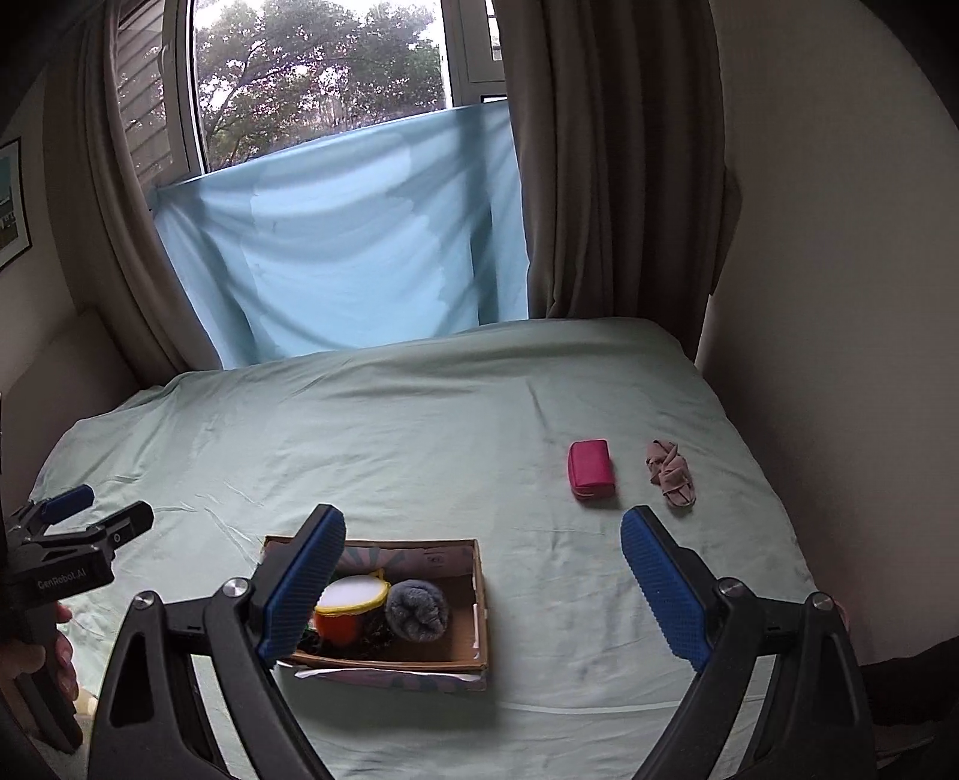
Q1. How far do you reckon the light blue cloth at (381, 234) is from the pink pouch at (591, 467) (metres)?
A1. 0.821 m.

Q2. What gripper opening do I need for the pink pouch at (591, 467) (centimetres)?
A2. 6.9 cm.

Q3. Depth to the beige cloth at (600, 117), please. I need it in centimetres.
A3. 59.0 cm.

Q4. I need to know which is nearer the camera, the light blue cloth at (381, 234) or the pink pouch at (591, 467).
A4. The pink pouch.

